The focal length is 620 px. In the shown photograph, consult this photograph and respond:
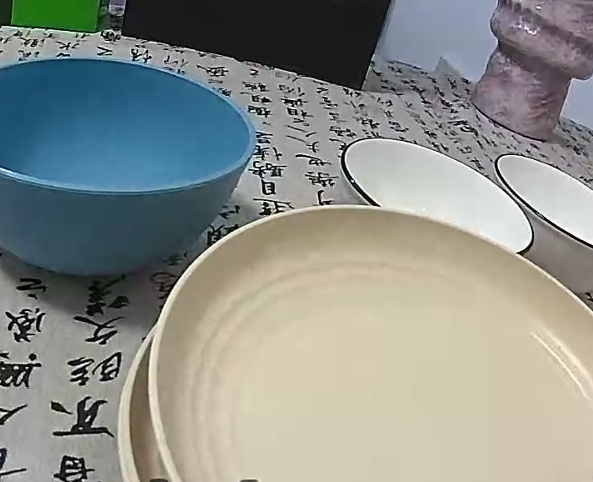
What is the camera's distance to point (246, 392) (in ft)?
0.67

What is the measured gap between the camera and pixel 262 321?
0.23 meters

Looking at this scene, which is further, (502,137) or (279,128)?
(502,137)

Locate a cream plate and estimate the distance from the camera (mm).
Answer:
(401, 387), 234 mm

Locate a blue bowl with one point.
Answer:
[96, 162]

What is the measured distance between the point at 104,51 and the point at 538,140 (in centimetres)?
51.9

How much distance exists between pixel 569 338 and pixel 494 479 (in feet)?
0.26

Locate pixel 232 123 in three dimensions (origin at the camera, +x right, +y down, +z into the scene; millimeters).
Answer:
(-33, -63, 326)

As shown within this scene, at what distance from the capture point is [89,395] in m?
0.24

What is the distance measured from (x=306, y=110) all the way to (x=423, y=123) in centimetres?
14.2

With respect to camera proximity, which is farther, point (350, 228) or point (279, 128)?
point (279, 128)

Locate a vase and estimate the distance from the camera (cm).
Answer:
[550, 28], 65.8 cm

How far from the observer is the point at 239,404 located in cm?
19.9

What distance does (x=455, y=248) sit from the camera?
0.903 ft

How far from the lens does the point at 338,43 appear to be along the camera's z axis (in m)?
0.64

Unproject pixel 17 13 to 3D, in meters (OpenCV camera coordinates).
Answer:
(-0.287, -0.256, 0.592)

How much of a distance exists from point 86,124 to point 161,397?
23.1cm

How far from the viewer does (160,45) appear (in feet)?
2.06

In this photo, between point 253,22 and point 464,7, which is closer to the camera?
point 253,22

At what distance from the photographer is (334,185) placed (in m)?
0.46
